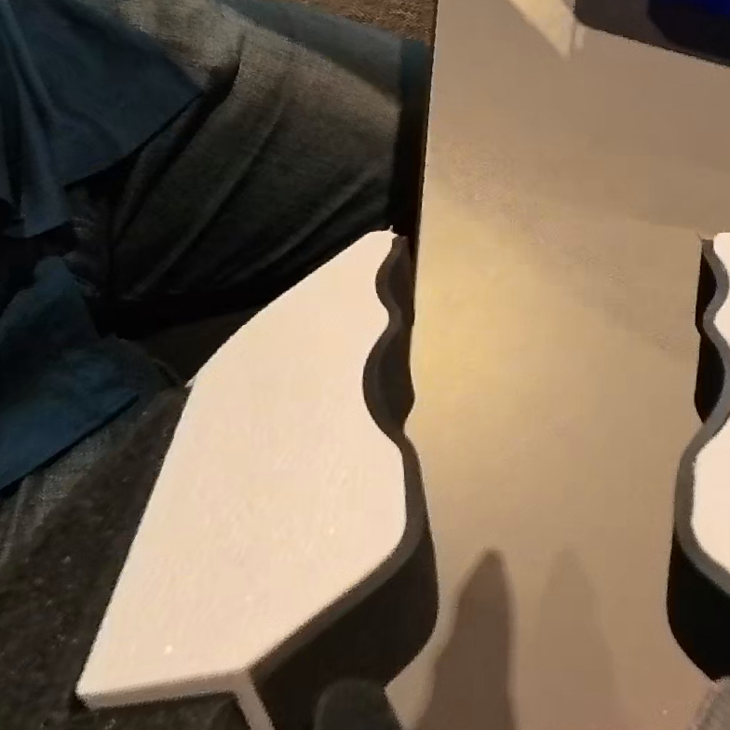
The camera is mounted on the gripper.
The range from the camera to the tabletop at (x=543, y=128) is 34.2 centimeters.
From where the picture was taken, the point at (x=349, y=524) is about 7.9 centimeters away.
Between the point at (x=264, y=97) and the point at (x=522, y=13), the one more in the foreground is the point at (x=522, y=13).
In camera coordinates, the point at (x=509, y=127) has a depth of 34.3 centimeters.
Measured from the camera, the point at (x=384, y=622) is 7.6 centimeters away.
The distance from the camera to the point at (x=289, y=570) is 7.7 centimeters.
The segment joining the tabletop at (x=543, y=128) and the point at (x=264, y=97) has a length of 23.6 centimeters.
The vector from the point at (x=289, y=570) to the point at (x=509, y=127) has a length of 30.6 centimeters.
